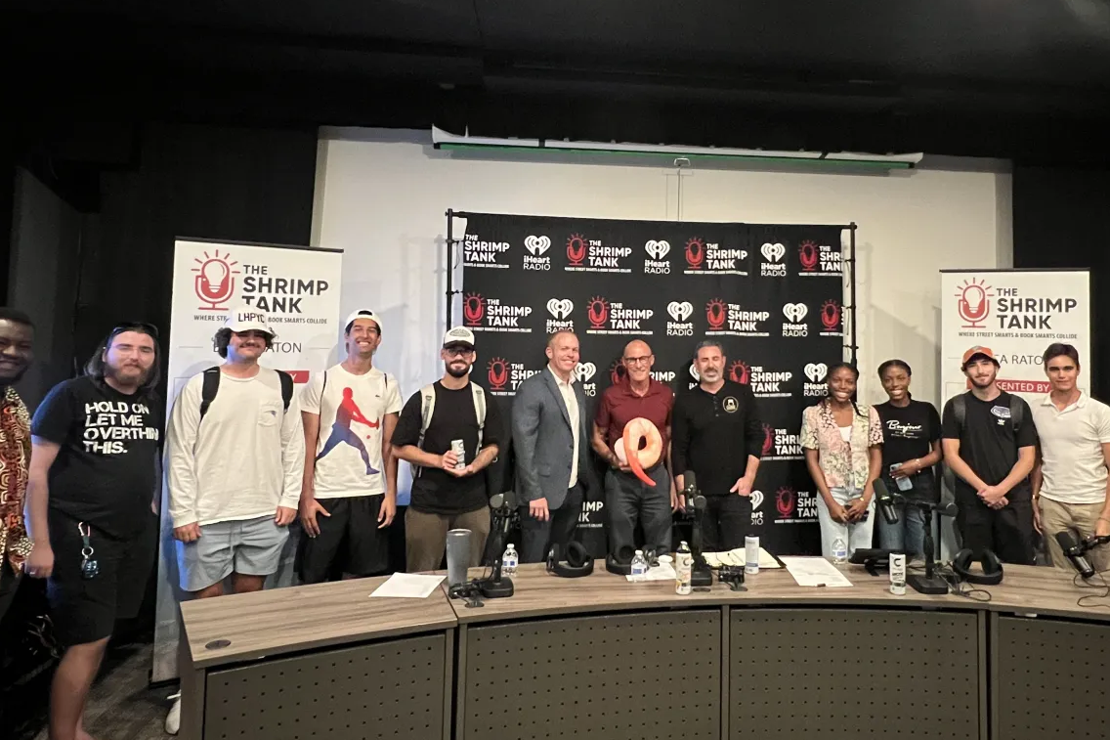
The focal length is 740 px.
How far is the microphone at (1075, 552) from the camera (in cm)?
280.1
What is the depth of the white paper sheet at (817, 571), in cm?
296.7
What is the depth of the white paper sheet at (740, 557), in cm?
305.8
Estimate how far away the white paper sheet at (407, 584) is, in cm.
271.9
